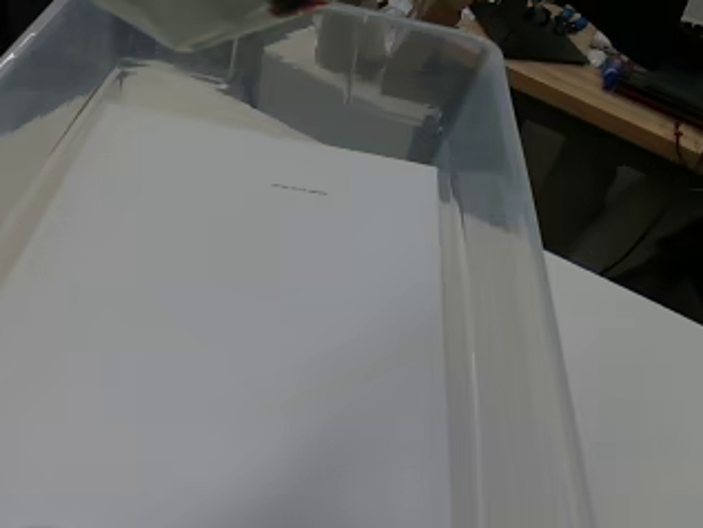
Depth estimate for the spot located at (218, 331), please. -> 12.7 inches
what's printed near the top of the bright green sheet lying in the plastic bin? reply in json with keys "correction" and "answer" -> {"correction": "the sheet in the bin is white, not bright green", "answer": "a short line of small dark print, too blurry to read"}
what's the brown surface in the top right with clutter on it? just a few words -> a wooden desk or tabletop
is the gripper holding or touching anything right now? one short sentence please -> i can't clearly see the gripper's fingers in this view, so i can't tell if it's holding anything.
